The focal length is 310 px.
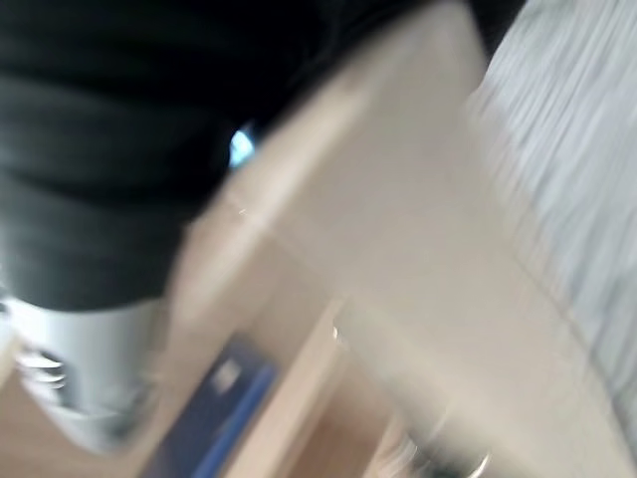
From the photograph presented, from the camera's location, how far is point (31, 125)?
7.4 centimetres

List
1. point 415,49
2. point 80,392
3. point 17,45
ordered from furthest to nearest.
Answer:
point 80,392
point 415,49
point 17,45

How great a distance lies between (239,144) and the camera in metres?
0.10

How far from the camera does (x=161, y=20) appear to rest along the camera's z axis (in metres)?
0.07

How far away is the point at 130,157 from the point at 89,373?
9.8 cm

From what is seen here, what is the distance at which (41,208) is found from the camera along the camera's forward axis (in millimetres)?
85

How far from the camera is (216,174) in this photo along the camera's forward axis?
0.10 m

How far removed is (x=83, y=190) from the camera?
8.4 centimetres

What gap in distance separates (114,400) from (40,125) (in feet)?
0.42

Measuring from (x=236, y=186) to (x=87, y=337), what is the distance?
7.8cm

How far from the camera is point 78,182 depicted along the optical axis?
82mm

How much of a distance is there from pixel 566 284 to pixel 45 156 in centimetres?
103.2

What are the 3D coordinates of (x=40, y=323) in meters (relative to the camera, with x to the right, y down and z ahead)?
(-0.090, 0.024, 0.104)

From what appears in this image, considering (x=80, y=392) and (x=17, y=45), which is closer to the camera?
(x=17, y=45)

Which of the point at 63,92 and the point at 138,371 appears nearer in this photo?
the point at 63,92

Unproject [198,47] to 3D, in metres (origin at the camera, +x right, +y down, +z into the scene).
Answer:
(-0.026, -0.049, 0.075)

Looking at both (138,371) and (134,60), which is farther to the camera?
(138,371)

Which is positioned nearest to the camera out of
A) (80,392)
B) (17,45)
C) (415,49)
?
(17,45)

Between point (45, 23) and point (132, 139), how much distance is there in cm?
2.7

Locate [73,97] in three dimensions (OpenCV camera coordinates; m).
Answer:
(-0.054, -0.036, 0.072)

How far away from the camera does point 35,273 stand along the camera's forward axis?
0.09 metres

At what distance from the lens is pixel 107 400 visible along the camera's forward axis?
0.14m
